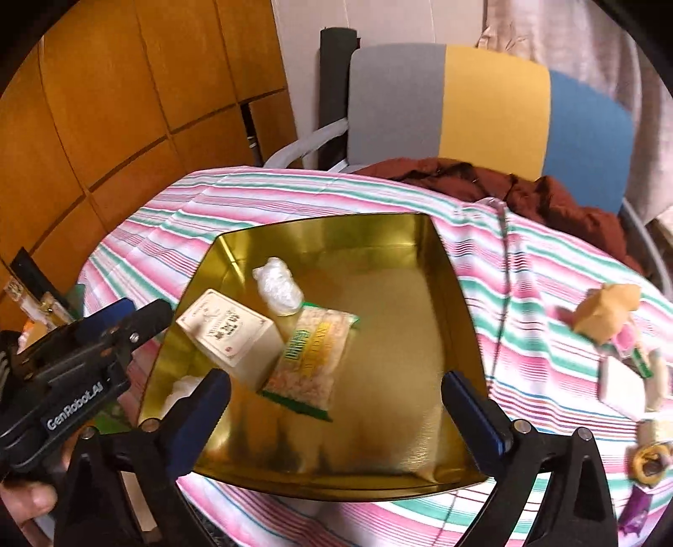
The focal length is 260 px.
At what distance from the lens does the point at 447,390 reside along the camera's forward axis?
101 mm

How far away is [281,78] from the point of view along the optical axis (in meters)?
1.017

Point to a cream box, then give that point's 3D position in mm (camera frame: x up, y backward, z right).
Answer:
(231, 337), at (-35, -198, -84)

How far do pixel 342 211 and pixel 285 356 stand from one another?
260 mm

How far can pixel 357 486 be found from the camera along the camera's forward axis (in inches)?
6.22

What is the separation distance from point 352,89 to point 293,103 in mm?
587

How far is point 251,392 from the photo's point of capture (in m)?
0.222

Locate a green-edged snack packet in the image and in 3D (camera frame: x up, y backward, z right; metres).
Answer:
(311,362), at (-0.056, -0.208, -0.019)

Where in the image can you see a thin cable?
[508,286]

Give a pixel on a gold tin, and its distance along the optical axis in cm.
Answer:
[454,337], 21.7 cm

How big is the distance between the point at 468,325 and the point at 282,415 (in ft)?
0.569

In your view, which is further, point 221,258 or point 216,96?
point 216,96

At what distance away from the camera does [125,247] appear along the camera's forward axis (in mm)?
469

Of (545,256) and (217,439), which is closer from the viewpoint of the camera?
(217,439)

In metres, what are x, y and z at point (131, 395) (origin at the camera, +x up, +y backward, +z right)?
(-0.124, -0.229, -0.251)

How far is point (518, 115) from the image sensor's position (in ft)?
1.701

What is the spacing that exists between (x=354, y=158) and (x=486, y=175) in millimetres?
534

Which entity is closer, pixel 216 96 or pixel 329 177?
pixel 329 177

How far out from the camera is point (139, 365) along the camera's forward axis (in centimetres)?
25.2

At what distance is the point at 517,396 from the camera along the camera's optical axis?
181 millimetres

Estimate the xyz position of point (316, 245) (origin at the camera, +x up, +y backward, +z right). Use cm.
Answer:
(6.3, -33.1, -2.4)
